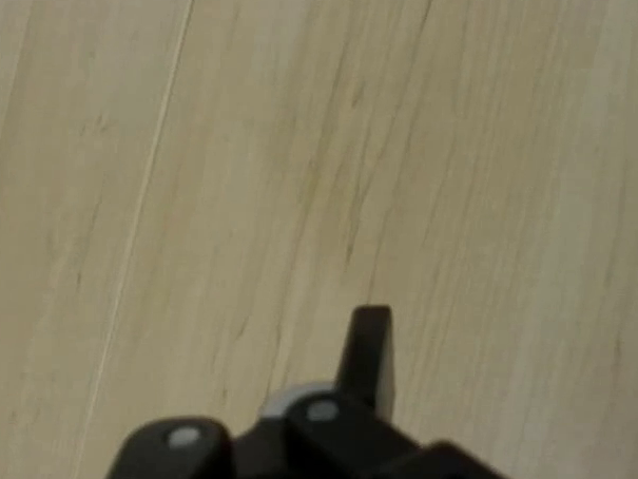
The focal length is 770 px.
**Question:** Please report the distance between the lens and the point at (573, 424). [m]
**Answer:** Somewhere near 0.187 metres.

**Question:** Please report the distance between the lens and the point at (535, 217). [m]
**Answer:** Somewhere near 0.209 metres.

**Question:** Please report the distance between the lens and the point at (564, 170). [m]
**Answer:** Somewhere near 0.204 metres.

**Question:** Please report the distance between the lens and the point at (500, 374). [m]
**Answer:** Somewhere near 0.209 metres.

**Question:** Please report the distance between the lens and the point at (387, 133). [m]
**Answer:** Somewhere near 0.267 metres.

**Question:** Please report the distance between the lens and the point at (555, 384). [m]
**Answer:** Somewhere near 0.194 metres.

